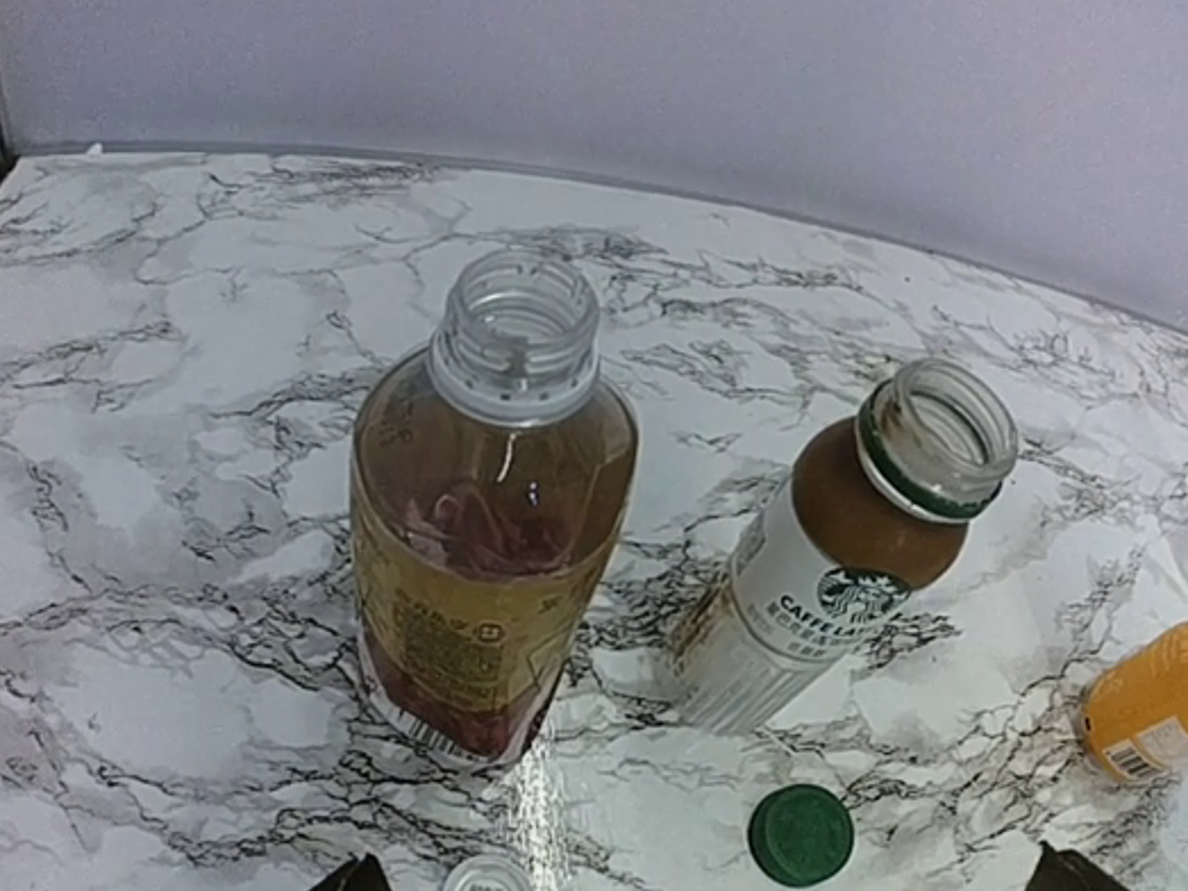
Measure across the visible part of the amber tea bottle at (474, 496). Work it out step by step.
Physical size: about 5.9 cm
Endpoints: (353, 447), (609, 552)
Size in the image = sqrt((609 - 353)^2 + (552 - 447)^2) = 277 px
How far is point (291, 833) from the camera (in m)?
0.22
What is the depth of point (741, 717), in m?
0.28
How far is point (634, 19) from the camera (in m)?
0.40
